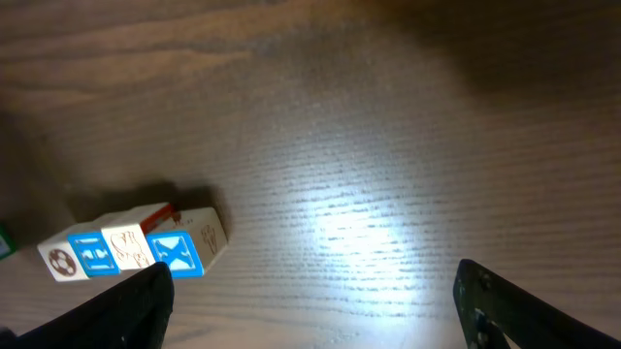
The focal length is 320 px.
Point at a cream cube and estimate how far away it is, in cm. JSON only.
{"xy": [186, 240], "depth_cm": 17.2}
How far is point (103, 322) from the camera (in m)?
0.065
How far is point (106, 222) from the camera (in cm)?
19.7
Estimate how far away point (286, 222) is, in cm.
18.8
